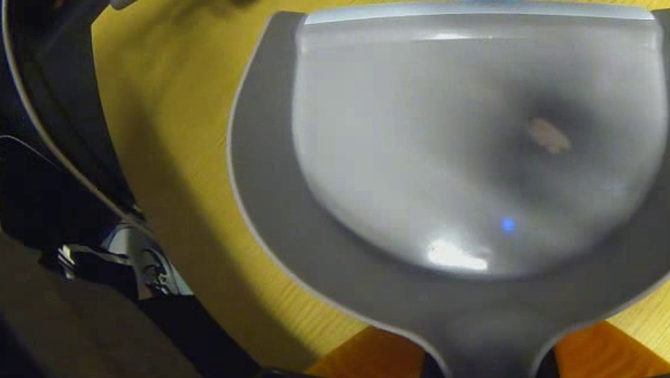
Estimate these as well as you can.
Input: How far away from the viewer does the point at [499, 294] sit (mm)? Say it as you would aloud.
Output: One hundred twenty-eight millimetres.
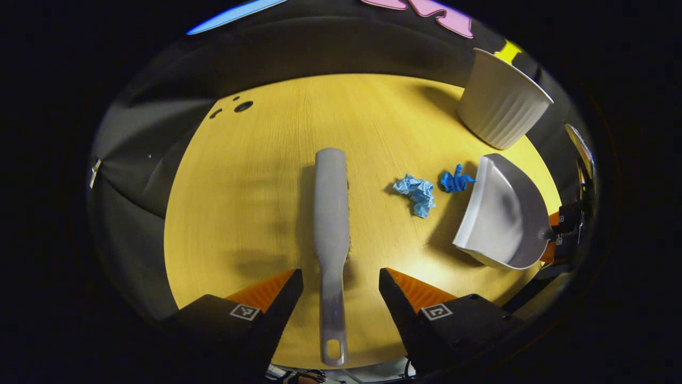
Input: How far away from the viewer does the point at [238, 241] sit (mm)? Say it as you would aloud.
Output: One hundred ninety-nine millimetres.
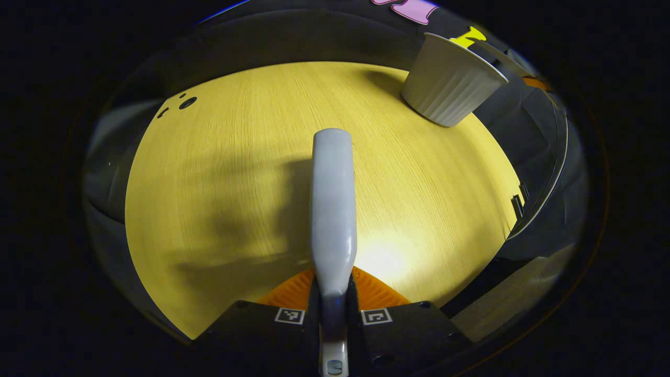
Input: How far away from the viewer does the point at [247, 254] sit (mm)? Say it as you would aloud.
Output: One hundred eighty-two millimetres.
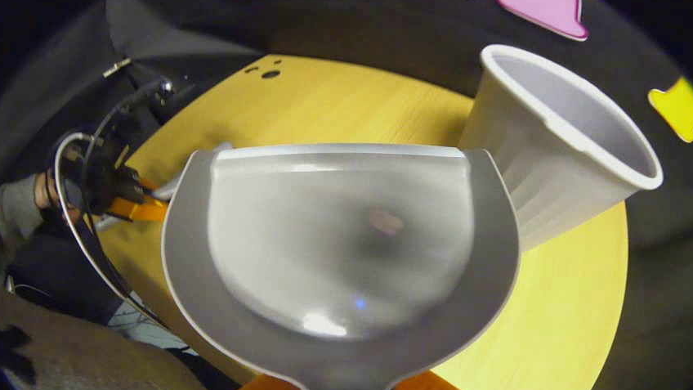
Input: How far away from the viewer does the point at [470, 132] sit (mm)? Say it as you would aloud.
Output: Two hundred seventy-four millimetres.
